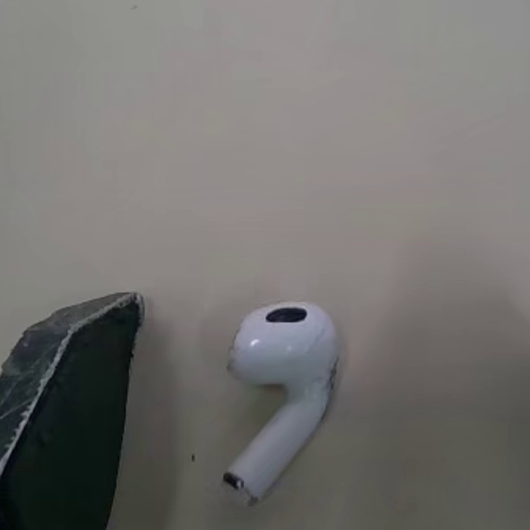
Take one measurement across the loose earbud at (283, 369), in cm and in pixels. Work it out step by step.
Actual size ≈ 2.8 cm
Endpoints: (279, 478), (286, 302)
Apparent size = √((286 − 279)² + (478 − 302)²) = 176 px
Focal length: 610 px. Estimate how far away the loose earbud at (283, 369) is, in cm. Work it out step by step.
Depth = focal length × actual size ÷ apparent size = 610 × 2.8 ÷ 176 = 9.7 cm
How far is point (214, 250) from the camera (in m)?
0.11
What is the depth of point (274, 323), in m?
0.10
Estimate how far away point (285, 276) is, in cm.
10.9
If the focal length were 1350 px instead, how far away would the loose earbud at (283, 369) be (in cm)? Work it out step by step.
Depth = focal length × actual size ÷ apparent size = 1350 × 2.8 ÷ 176 = 21.5 cm
